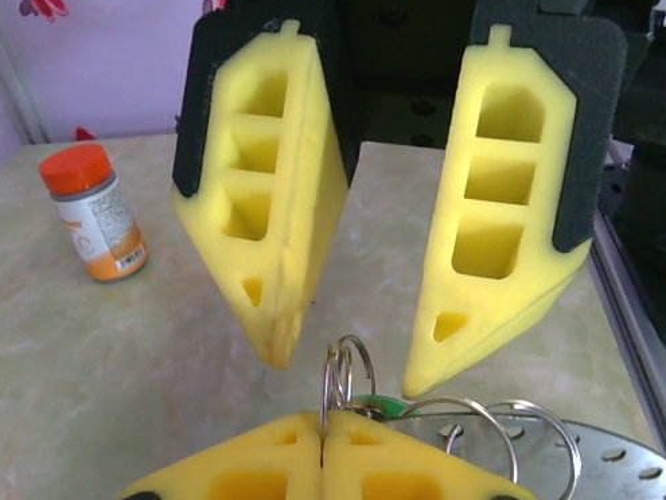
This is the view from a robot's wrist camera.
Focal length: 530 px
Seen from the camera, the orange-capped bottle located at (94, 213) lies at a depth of 0.41 metres.
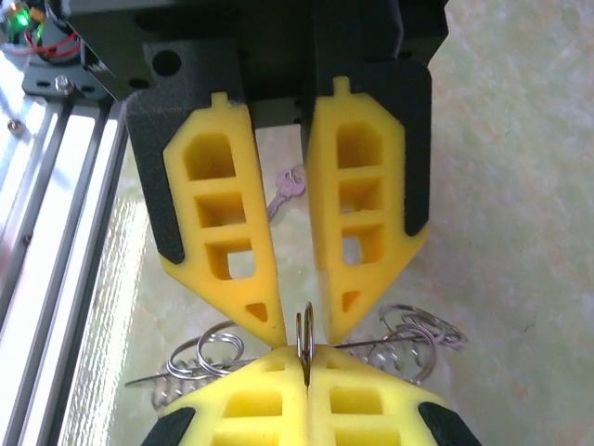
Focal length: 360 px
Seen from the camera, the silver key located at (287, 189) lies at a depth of 0.30 metres.
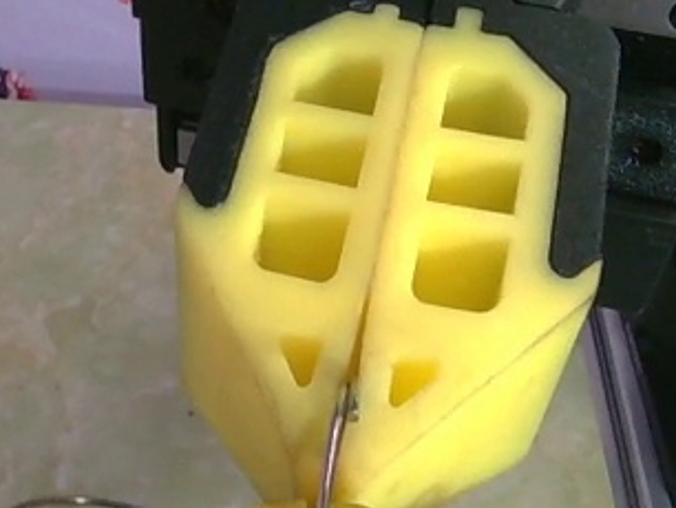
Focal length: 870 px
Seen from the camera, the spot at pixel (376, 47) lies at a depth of 0.11 metres.
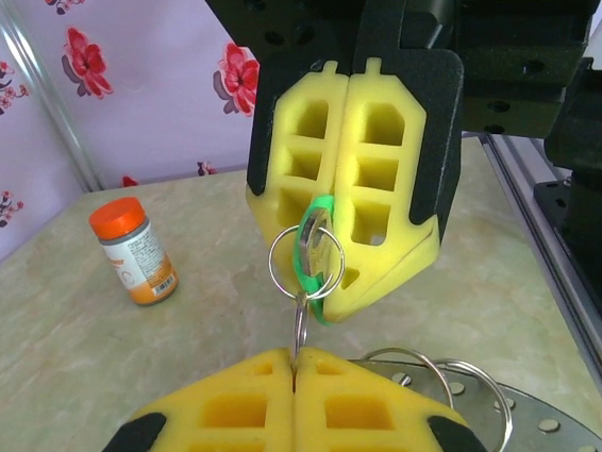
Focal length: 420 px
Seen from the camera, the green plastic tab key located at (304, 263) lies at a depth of 0.10 metres.
